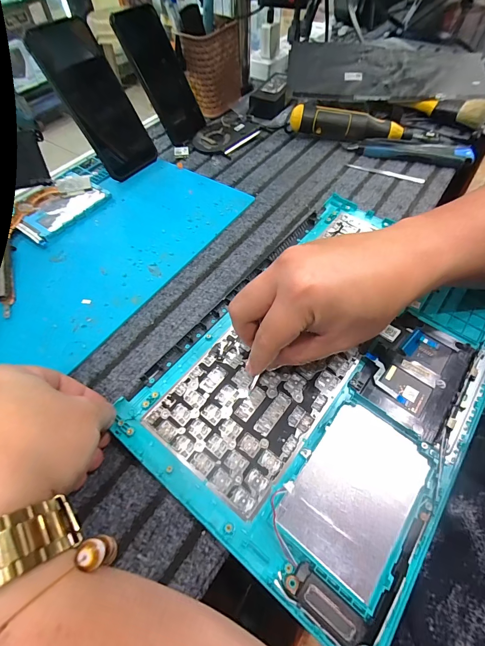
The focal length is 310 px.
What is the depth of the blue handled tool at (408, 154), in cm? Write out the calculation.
Opposite edges: (346, 149), (474, 158)
Physical span across the view ~ 18.3 cm
Apparent span = sqrt((474 - 346)**2 + (158 - 149)**2) = 128 px
Depth = focal length * physical span / apparent span = 310 * 18.3 / 128 = 44.3 cm
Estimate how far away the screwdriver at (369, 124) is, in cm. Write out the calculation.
Opposite edges: (289, 117), (436, 139)
Physical span across the view ~ 21.8 cm
Apparent span = sqrt((436 - 289)**2 + (139 - 117)**2) = 149 px
Depth = focal length * physical span / apparent span = 310 * 21.8 / 149 = 45.4 cm
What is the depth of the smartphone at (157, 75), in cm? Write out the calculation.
Opposite edges: (126, 8), (192, 139)
Physical span across the view ~ 21.4 cm
Apparent span = sqrt((192 - 126)**2 + (139 - 8)**2) = 147 px
Depth = focal length * physical span / apparent span = 310 * 21.4 / 147 = 45.1 cm
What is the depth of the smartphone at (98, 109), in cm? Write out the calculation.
Opposite edges: (46, 22), (142, 169)
Physical span across the view ~ 22.3 cm
Apparent span = sqrt((142 - 46)**2 + (169 - 22)**2) = 176 px
Depth = focal length * physical span / apparent span = 310 * 22.3 / 176 = 39.3 cm
